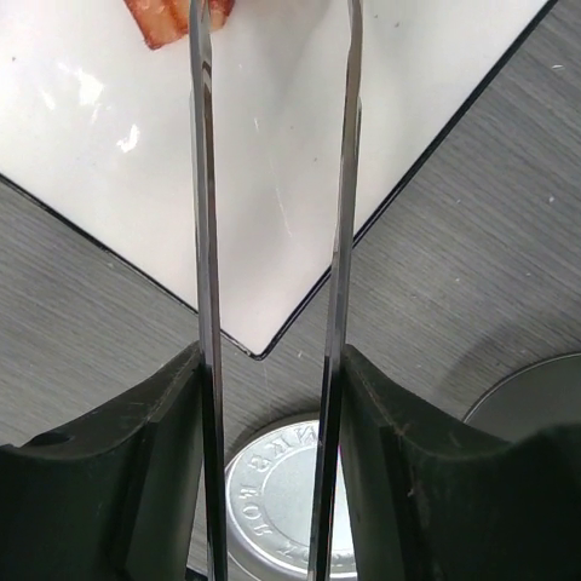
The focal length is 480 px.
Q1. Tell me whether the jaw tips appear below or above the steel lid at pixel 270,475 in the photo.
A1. The jaw tips appear above the steel lid at pixel 270,475 in the photo.

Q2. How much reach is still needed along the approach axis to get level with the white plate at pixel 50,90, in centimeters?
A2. 10.7 cm more.

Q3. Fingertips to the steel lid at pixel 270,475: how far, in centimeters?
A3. 15.1 cm.

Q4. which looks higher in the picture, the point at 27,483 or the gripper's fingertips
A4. The gripper's fingertips are higher in the picture.

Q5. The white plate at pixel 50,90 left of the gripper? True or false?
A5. True.

